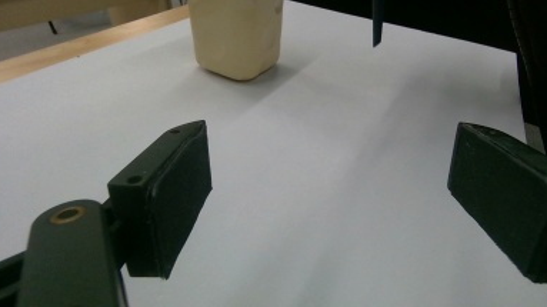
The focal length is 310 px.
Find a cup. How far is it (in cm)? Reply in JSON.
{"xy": [233, 17], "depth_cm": 30.7}
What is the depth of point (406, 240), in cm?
21.0
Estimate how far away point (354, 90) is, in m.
0.361
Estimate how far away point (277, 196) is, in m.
0.230
